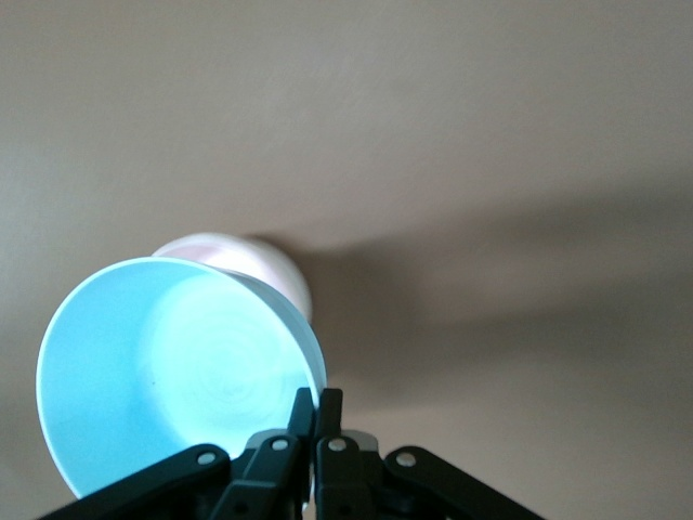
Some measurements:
> What's the camera's distance to point (246, 170)? Answer in cm. No need to be exact.
29
> what is distance between point (655, 129) and point (664, 194)
Answer in cm. No need to be exact.
4
> Is point (522, 211) nearer the camera than point (100, 296), or is it the reverse?
point (100, 296)
> Please identify which of point (435, 425) and point (664, 194) is nearest the camera.
point (664, 194)
